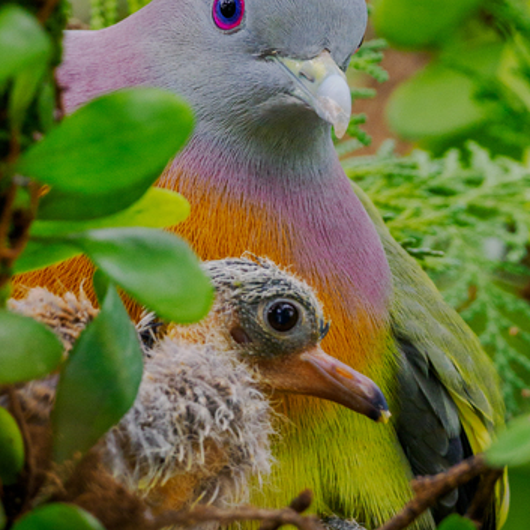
1. The hatchling chick at (209, 385) — how wide is it in reality?
1: 0.05 meters 2: 0.02 meters 3: 0.09 meters 4: 0.03 meters
1
2. The hatchling chick at (209, 385) or the adult pigeon at (302, 222): which one is nearer the camera?
1: the adult pigeon 2: the hatchling chick
2
3. How long would a straight line from the hatchling chick at (209, 385) to the adult pigeon at (302, 222) be?
1: 0.04 meters 2: 0.06 meters 3: 0.03 meters 4: 0.09 meters
2
